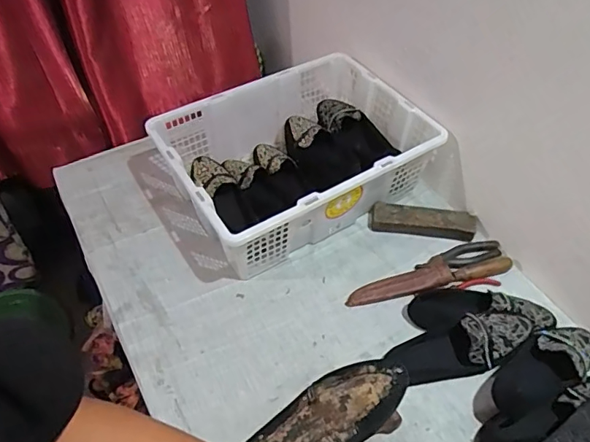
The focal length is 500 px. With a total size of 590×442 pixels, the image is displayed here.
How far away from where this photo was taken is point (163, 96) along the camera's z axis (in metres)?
1.38

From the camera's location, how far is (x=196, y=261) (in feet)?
3.14

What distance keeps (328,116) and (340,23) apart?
516 millimetres

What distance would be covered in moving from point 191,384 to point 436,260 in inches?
19.50

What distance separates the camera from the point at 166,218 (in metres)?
1.02

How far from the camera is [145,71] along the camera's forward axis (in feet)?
4.35

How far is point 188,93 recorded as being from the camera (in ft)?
4.37

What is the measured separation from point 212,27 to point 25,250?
909 millimetres

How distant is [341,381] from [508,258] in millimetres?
491

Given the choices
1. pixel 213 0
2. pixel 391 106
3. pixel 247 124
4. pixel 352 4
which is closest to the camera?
pixel 391 106

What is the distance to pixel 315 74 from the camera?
1.12 metres

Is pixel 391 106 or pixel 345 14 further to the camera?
pixel 345 14

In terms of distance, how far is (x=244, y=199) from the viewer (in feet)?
3.33

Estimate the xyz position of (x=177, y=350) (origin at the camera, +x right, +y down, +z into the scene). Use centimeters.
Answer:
(-19.7, 21.7, 82.9)

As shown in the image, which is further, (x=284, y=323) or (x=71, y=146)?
(x=71, y=146)

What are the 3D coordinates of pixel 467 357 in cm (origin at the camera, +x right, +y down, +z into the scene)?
(27.0, 21.3, 77.6)

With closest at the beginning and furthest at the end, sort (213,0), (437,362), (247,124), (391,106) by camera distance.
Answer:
(437,362)
(391,106)
(247,124)
(213,0)

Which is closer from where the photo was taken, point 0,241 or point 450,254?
point 450,254

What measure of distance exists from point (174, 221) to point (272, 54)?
736 mm

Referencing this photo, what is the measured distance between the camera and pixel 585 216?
0.76 metres

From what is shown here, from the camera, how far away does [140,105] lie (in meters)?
1.43

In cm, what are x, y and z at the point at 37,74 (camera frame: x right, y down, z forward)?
(-63.1, -35.9, 120.8)

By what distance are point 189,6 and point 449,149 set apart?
73.2 cm
